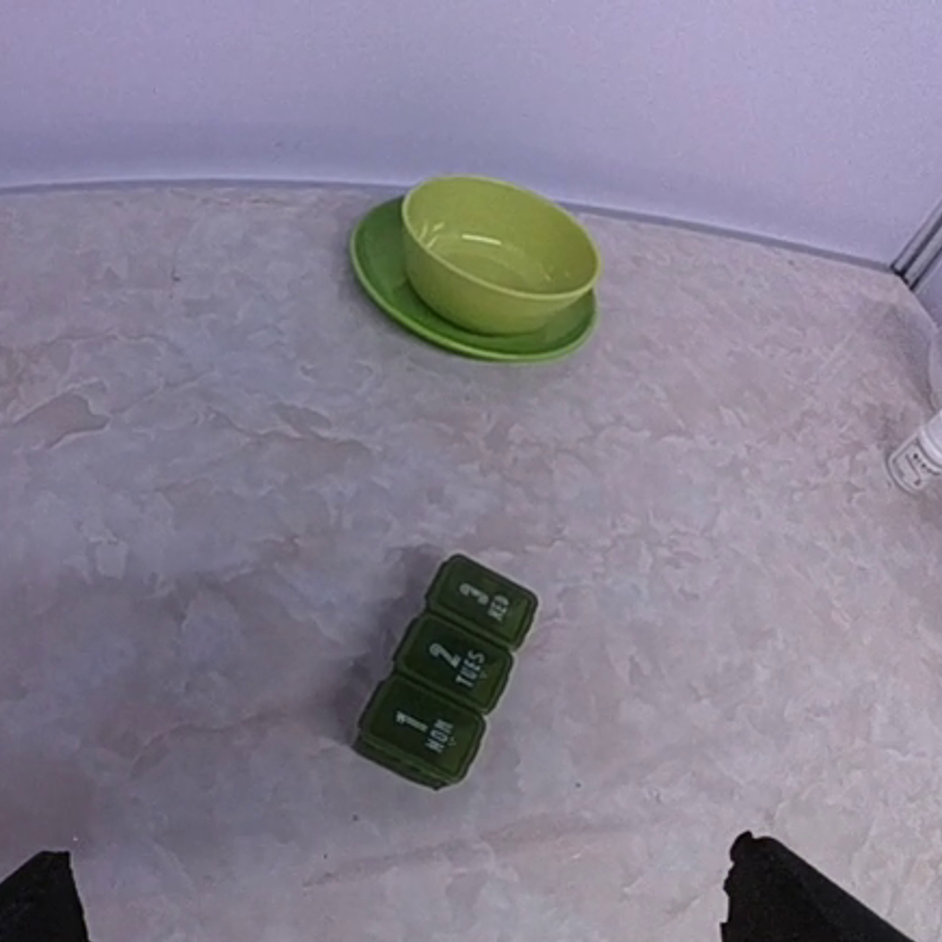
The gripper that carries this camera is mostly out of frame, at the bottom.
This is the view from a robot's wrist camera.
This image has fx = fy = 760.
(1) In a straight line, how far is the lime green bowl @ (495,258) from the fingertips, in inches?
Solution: 15.9 inches.
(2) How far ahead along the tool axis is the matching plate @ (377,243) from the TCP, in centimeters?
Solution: 38.3 centimeters.
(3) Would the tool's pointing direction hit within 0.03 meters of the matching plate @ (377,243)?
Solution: Nope.
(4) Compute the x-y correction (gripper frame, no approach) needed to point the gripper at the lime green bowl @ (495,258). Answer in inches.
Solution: Right 2.4 inches, up 1.4 inches.
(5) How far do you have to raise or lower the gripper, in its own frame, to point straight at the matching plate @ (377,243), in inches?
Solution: Up 1.8 inches.
